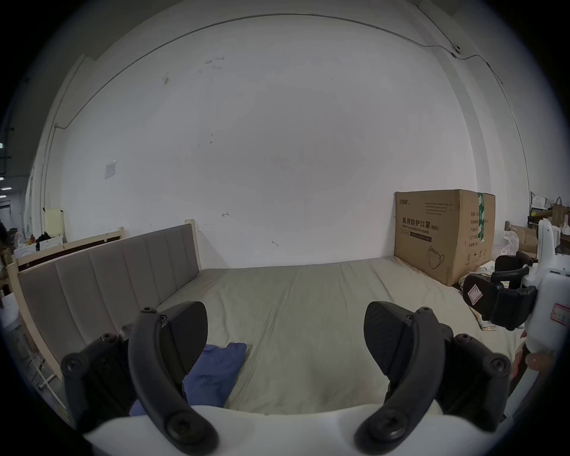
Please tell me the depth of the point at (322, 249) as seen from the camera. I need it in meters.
1.152 meters
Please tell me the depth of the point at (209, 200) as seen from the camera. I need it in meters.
1.102 meters
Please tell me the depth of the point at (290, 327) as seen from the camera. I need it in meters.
0.532 meters
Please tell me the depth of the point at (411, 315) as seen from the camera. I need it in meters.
0.058 meters
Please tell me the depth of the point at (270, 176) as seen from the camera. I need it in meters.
1.083 meters
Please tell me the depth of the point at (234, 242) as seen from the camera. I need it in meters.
1.145 meters
